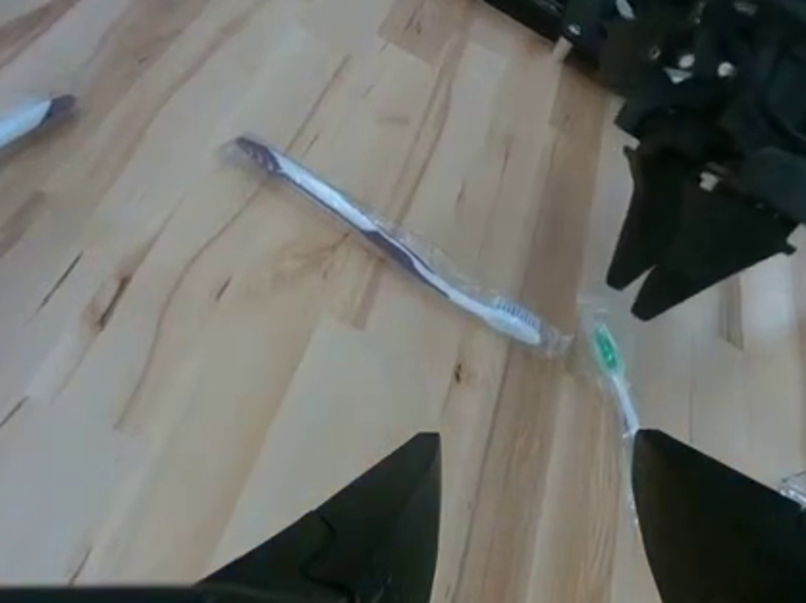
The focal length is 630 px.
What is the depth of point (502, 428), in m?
0.314
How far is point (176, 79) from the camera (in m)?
0.324
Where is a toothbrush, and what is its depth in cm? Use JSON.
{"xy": [504, 313], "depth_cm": 34.2}
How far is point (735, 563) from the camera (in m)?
0.072
